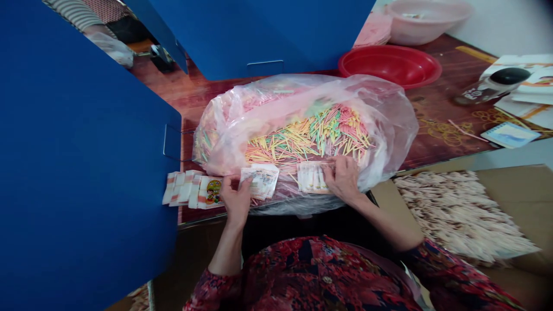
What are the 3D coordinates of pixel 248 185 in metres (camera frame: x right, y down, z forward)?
(-0.058, 0.099, 0.333)

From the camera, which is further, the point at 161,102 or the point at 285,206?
the point at 161,102

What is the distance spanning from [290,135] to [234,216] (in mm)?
330

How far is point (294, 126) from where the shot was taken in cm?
43.7

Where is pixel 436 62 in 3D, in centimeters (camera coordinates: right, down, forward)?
(51.6, -38.9, 42.0)

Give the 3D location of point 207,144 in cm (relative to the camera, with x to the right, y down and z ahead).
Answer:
(-17.7, -3.8, 37.1)

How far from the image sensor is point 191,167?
1.415 ft

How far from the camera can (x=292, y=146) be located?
0.428 meters

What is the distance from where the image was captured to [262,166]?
0.388m

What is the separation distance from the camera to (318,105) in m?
0.419

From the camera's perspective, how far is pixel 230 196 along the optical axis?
0.292m

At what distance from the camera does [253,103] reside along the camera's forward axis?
1.305 feet

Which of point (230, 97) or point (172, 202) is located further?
point (230, 97)

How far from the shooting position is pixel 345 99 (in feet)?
1.320

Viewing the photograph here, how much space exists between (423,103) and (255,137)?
633 mm

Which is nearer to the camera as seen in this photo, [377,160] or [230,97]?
[377,160]

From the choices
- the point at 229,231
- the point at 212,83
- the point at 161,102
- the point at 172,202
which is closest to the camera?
the point at 229,231

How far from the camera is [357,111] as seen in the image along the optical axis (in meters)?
0.418

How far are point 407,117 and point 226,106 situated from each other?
19.30 inches

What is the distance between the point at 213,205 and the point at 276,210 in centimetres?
16.1

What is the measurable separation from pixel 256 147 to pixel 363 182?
32.5 cm

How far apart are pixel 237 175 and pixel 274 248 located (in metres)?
0.240

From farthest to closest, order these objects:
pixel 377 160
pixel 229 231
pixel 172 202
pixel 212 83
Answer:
pixel 212 83 → pixel 377 160 → pixel 172 202 → pixel 229 231
